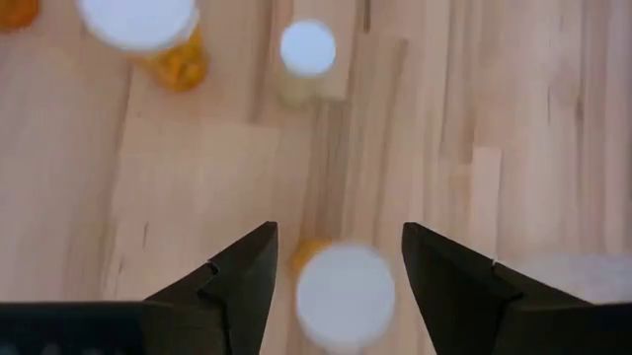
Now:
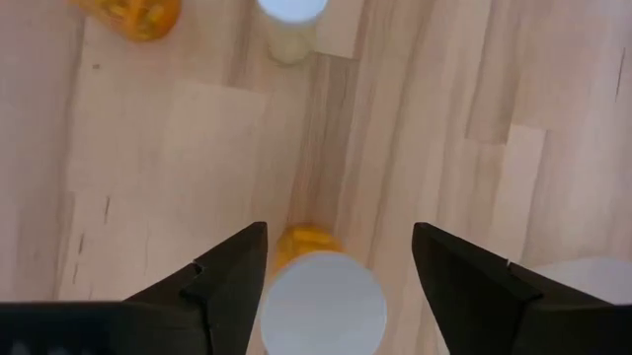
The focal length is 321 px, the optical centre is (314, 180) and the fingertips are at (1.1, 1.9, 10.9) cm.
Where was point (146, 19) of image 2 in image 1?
[185, 74]
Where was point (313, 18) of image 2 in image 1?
[325, 72]
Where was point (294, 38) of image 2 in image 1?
[304, 87]
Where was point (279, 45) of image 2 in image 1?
[292, 93]
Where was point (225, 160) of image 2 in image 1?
[246, 185]
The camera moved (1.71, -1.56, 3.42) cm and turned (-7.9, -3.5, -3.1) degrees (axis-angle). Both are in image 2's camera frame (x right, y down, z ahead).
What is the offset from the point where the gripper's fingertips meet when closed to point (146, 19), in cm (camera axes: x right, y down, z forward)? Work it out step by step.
Match in image 1: (185, 74)
Lens distortion: small
Without the rotation = (185, 74) rotated by (7.9, 3.5, 3.1) degrees = (208, 19)
Parallax in x = 208 - 146 = 62 px
Pixels from centre = 208 - 314 = -106 px
Depth = (focal length × move right - pixels from centre × move ahead) / parallax = (321 × 1.71 - (-106) × 3.42) / 62 = (548.91 - (-362.52)) / 62 = 911.43 / 62 = 14.7 cm
Right of the camera ≈ -7.8 cm
Down from the camera ≈ -7.5 cm
From the fingertips = (right, down, depth) - fingertips = (-7.8, -7.5, 14.7) - (1.1, 1.9, 10.9) = (-8.9, -9.4, 3.8) cm
Would the fingertips close on that exact spot? no
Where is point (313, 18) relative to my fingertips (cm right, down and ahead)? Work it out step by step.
Match in image 1: (325, 72)
Lens distortion: small
Without the rotation = (325, 72) rotated by (7.9, 3.5, 3.1) degrees = (353, 21)
Parallax in x = 353 - 313 = 40 px
Pixels from centre = 353 - 314 = 39 px
Depth = (focal length × move right - pixels from centre × move ahead) / parallax = (321 × 1.71 - 39 × 3.42) / 40 = (548.91 - 133.38) / 40 = 415.53 / 40 = 10.4 cm
Right of the camera = (x - centre x) × depth / focal length = (313 - 314) × 10.4 / 321 = 0.0 cm
Down from the camera = (y - centre y) × depth / focal length = (18 - 180) × 10.4 / 321 = -5.2 cm
From the fingertips = (right, down, depth) - fingertips = (0.0, -5.2, 10.4) - (1.1, 1.9, 10.9) = (-1.1, -7.1, -0.5) cm
Would the fingertips close on that exact spot? no
